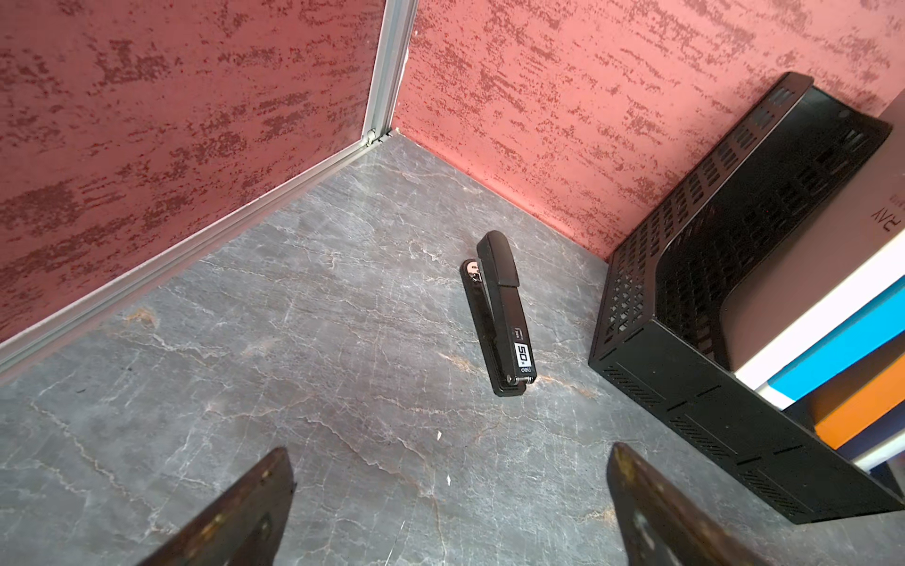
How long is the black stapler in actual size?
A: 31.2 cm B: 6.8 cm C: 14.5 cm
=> C
